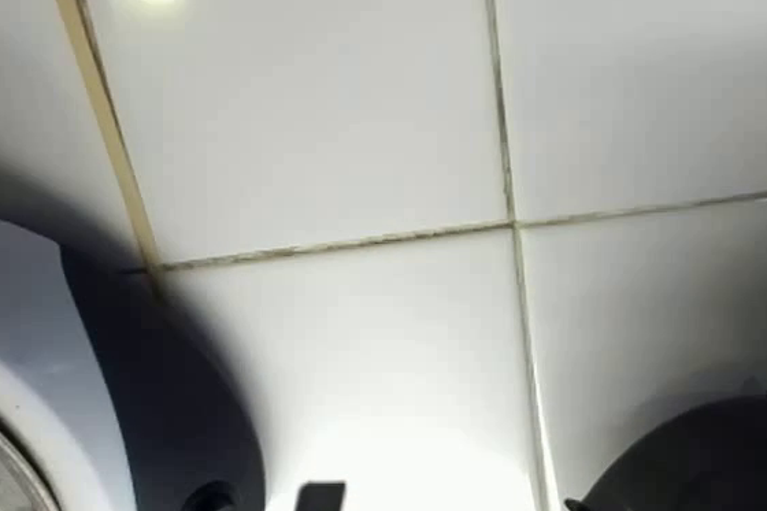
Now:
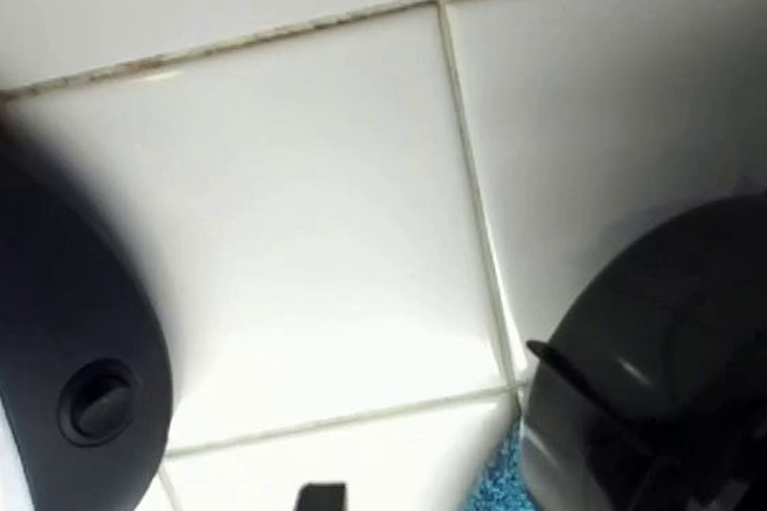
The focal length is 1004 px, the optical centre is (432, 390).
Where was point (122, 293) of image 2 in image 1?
[237, 429]
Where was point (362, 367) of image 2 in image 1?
[421, 504]
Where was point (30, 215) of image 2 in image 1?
[176, 363]
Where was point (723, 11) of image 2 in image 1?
[740, 251]
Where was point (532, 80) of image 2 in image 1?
[583, 289]
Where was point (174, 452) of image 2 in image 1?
out of view
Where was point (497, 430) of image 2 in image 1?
out of view
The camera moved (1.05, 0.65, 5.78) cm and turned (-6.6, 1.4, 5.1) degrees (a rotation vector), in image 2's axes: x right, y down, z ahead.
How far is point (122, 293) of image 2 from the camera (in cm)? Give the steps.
In image 1: (237, 429)
Lens distortion: small
Corrected for the turn = (237, 429) rotated by (6.6, -1.4, -5.1) degrees = (210, 332)
Shift in x = 210 - 122 = 88 px
Pixels from centre = 210 - 432 = -222 px
Depth = (focal length * move right - pixels from centre * move ahead) / shift = (1004 * 1.05 - (-222) * 5.78) / 88 = (1054.2 - (-1283.16)) / 88 = 2337.36 / 88 = 26.6 cm
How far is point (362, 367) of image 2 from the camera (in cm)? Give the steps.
In image 1: (421, 504)
Lens distortion: small
Corrected for the turn = (421, 504) rotated by (6.6, -1.4, -5.1) degrees = (402, 390)
Shift in x = 402 - 362 = 40 px
Pixels from centre = 402 - 432 = -30 px
Depth = (focal length * move right - pixels from centre * move ahead) / shift = (1004 * 1.05 - (-30) * 5.78) / 40 = (1054.2 - (-173.4)) / 40 = 1227.6 / 40 = 30.7 cm
